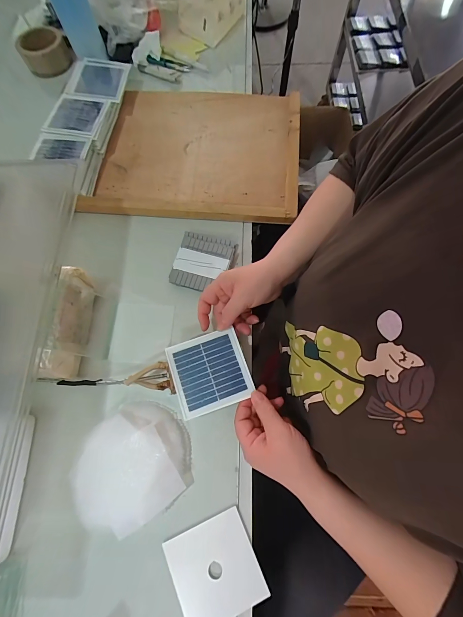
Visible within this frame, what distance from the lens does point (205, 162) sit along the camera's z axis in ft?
1.724

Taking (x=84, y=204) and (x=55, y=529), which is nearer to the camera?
(x=55, y=529)

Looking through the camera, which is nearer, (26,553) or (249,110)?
(26,553)

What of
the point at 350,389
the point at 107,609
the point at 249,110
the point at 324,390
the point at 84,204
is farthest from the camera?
the point at 249,110

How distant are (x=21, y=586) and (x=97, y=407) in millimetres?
208

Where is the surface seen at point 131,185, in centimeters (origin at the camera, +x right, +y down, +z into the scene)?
(-18.2, -22.4, 51.7)

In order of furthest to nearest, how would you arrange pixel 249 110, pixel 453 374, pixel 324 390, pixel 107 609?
pixel 249 110 > pixel 107 609 > pixel 324 390 > pixel 453 374

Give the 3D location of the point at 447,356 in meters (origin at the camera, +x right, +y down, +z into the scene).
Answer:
(0.151, 0.033, 0.198)

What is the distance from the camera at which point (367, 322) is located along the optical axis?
0.249 m

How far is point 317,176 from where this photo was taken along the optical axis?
84.4cm

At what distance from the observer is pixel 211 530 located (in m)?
0.346

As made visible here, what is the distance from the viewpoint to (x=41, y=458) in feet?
1.272

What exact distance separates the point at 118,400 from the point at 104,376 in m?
0.040

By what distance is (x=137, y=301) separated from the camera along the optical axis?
1.460ft

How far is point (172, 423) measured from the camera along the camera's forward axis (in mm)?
376

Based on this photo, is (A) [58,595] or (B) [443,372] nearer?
(B) [443,372]

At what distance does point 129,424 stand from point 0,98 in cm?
97.2

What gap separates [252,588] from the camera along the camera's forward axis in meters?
0.327

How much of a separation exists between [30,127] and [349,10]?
1.647m

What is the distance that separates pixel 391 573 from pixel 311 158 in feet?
3.544

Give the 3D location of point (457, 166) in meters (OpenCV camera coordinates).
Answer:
(0.159, -0.099, 0.199)

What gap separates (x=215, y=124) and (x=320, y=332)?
0.474 meters

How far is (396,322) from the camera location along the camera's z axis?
0.228 m
